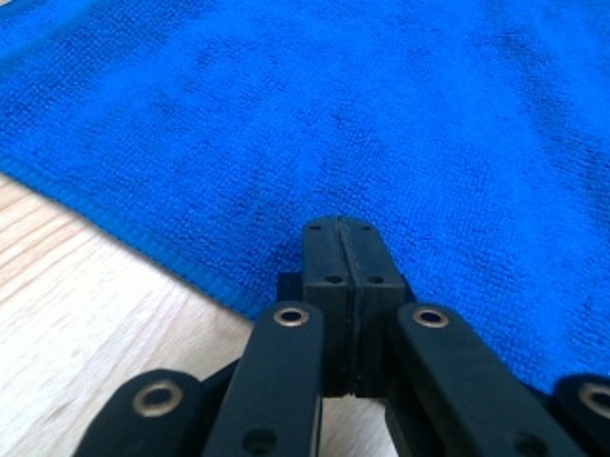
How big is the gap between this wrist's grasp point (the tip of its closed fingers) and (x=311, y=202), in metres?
0.017

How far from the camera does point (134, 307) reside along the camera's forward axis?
0.351 feet

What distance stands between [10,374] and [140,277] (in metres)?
0.036

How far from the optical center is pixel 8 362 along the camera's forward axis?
96 millimetres

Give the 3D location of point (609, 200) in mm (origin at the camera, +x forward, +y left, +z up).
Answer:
(153, -111, 10)

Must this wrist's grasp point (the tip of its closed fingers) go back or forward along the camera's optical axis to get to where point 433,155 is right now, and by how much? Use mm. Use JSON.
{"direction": "forward", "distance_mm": 38}

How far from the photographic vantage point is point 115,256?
0.376ft

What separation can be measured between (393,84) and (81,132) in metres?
0.117

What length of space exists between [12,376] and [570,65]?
0.246 m

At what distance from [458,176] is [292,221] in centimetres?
6.9

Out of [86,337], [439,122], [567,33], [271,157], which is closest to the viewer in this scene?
[86,337]

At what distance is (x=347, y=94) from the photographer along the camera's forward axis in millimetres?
160

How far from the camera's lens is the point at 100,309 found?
10.5 cm

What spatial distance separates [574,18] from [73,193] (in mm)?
251

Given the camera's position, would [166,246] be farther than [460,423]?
Yes

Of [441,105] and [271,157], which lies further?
[441,105]

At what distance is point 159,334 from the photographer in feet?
0.344

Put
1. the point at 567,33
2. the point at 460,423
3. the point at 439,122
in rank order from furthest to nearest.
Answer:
the point at 567,33 → the point at 439,122 → the point at 460,423

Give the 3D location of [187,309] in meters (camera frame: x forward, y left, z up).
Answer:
(0.111, 0.032, -0.022)

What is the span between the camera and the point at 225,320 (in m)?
0.108

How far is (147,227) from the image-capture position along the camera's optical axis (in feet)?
0.380

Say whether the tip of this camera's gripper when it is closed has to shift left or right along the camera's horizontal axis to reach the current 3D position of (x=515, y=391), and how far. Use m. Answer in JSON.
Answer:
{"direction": "right", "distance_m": 0.020}

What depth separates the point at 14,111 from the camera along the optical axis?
0.419ft

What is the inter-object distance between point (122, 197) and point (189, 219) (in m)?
0.021

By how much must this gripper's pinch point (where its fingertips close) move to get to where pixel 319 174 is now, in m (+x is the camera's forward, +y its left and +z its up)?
(0.015, 0.003, 0.024)

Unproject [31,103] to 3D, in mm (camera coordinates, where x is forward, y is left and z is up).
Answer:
(130, 88, 40)
